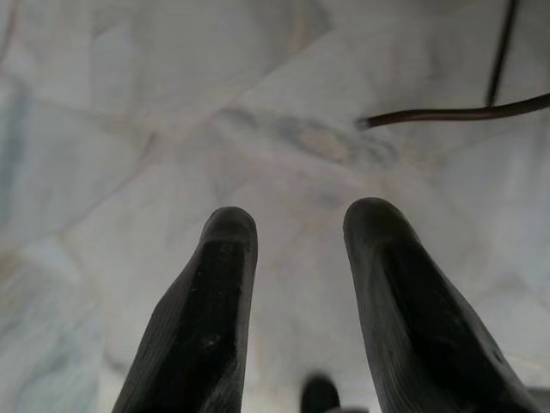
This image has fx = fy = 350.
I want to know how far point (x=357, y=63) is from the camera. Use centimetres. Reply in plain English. In this image, the depth of point (x=357, y=63) is roughly 82.9cm.
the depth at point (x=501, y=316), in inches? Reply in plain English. In this image, the depth of point (x=501, y=316) is roughly 26.2in.
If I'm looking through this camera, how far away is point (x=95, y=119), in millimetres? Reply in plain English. Along the camera's viewing axis, point (x=95, y=119) is 817mm out.
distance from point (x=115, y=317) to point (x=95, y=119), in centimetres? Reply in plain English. Measured in 3D, the distance from point (x=115, y=317) to point (x=95, y=119) is 46.4cm.
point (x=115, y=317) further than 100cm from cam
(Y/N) N
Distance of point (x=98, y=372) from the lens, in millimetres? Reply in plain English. Along the camera's viewing axis, point (x=98, y=372) is 638mm out.
